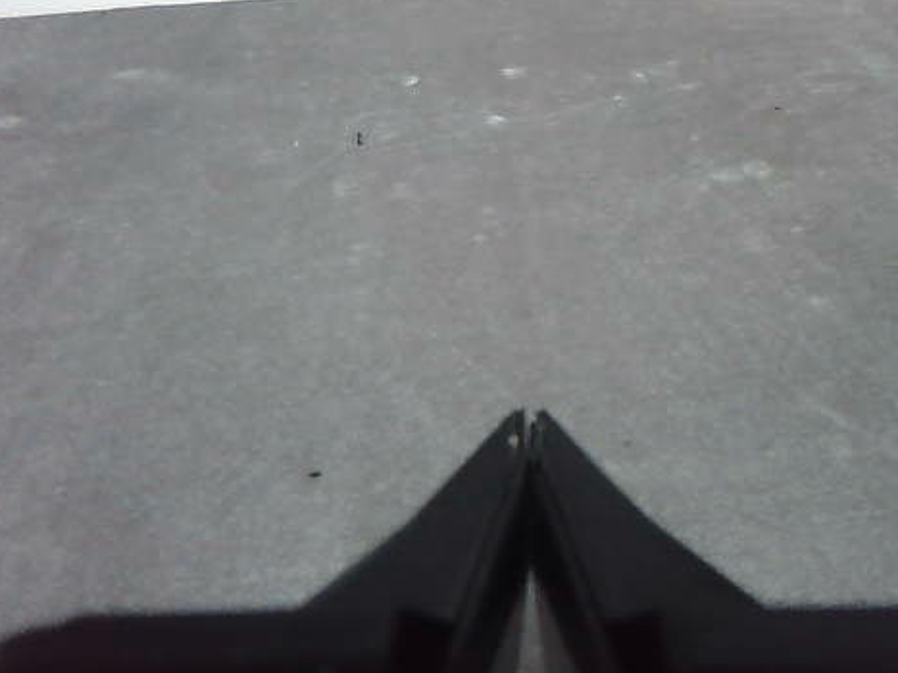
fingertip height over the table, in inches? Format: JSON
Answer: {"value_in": 4}
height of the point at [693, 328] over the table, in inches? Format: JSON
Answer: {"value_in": 0}
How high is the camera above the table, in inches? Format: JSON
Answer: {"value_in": 8}
